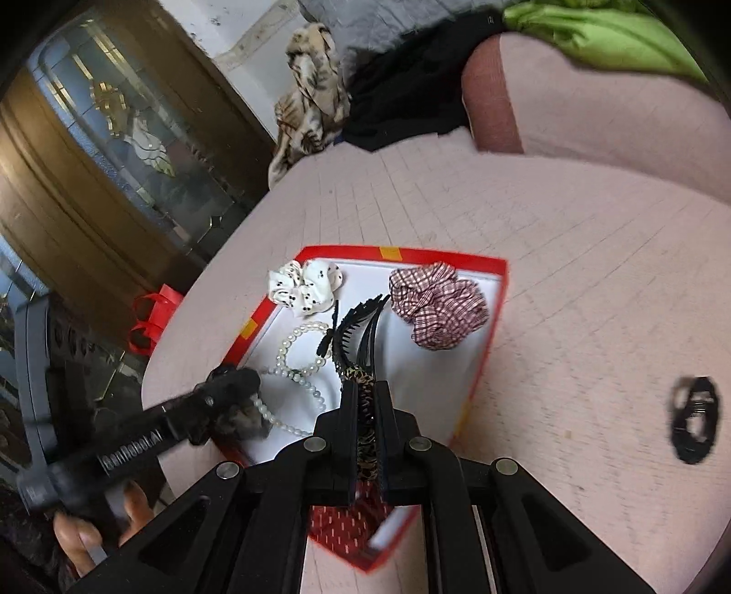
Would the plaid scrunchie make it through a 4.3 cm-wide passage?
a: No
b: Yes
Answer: a
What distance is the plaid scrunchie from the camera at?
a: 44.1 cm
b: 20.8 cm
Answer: b
